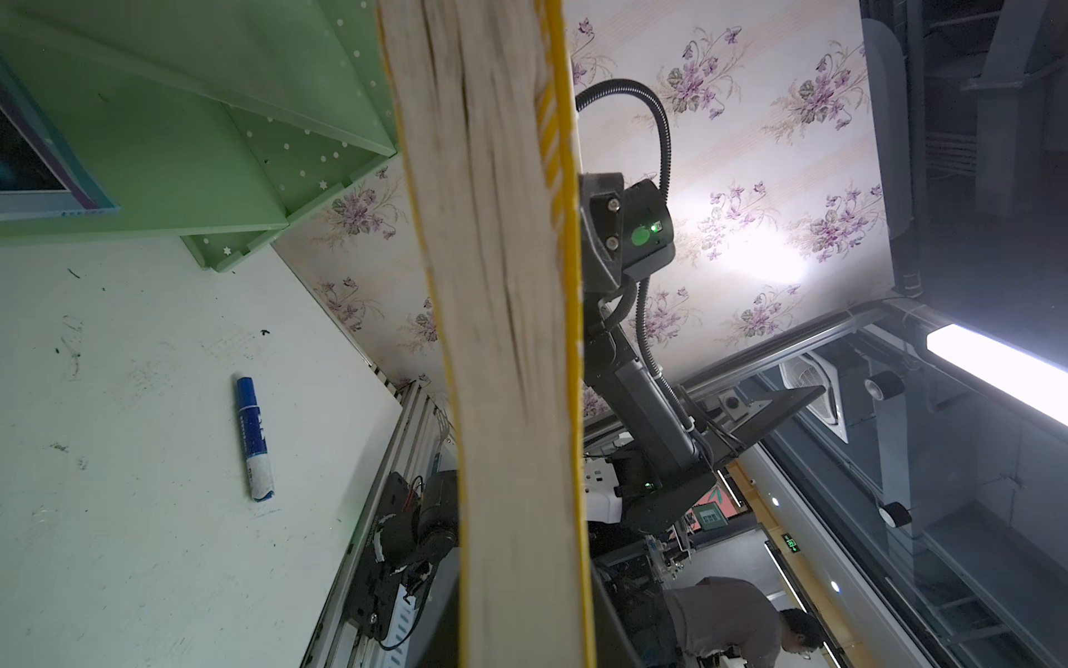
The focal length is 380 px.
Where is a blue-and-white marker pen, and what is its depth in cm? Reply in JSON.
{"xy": [261, 481], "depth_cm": 39.3}
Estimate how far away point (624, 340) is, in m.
0.353
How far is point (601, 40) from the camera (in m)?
0.563
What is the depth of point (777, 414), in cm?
65.3
